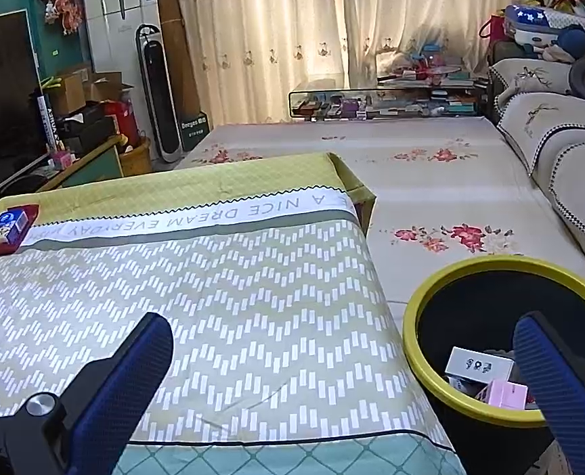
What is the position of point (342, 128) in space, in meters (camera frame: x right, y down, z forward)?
(0.292, -0.642, 2.381)

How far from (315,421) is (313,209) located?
0.922ft

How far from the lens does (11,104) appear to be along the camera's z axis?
171.7cm

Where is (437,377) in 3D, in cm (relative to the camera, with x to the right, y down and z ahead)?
(11.9, 12.1, 32.4)

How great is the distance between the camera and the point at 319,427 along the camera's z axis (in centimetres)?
26.0

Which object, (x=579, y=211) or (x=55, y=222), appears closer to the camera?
(x=55, y=222)

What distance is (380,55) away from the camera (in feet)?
8.722

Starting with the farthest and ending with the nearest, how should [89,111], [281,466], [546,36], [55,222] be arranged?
[89,111], [546,36], [55,222], [281,466]

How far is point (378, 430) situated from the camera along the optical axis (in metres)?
0.250

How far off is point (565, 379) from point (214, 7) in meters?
3.076

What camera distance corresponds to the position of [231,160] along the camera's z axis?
2159 mm

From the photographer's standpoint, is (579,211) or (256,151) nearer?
(579,211)

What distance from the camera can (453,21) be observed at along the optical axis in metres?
2.373

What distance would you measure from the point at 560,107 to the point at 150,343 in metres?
1.828

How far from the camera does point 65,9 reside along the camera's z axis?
1.998 m

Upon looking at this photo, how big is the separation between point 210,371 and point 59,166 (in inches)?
77.51

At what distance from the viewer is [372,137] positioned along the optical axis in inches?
85.16

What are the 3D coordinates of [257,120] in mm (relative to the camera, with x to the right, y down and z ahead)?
(-268, -859, 2986)

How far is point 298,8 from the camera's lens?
2576 millimetres

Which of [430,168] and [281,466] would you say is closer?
[281,466]

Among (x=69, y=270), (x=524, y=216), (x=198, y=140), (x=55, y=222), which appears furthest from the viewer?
(x=198, y=140)

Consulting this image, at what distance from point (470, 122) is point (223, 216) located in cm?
214.7

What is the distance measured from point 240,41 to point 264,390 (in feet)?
9.391
